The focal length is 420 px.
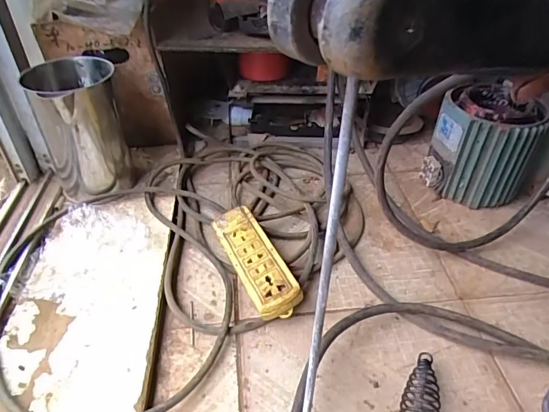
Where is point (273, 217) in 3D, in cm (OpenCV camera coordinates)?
(-0.2, 1.8, 68.7)

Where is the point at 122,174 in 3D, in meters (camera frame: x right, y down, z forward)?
(-0.268, -0.055, 0.751)

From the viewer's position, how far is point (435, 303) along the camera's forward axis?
0.578 m

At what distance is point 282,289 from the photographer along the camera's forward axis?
53.8 centimetres

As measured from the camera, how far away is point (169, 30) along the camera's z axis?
1.247 meters

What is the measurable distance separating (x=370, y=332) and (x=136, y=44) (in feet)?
1.994

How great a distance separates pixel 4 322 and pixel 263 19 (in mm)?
610

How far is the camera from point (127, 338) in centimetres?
52.2

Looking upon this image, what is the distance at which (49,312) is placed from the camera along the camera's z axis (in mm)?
555

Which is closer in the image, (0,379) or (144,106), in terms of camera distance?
(0,379)

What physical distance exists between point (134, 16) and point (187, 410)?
0.598 meters

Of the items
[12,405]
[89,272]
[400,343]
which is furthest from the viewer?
[89,272]

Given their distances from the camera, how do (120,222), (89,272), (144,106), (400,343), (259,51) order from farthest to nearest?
1. (144,106)
2. (259,51)
3. (120,222)
4. (89,272)
5. (400,343)

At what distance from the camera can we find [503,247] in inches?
25.90

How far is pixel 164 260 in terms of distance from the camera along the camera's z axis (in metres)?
0.625

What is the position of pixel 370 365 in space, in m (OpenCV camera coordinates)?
(0.115, 0.190, 0.505)

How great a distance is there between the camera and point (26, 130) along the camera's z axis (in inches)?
28.24

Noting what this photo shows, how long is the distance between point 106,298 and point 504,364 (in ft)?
1.668

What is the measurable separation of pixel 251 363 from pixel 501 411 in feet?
0.928

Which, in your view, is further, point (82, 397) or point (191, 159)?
point (191, 159)

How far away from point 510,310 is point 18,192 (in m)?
0.789

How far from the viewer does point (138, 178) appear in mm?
789

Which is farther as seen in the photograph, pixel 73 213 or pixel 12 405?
pixel 73 213
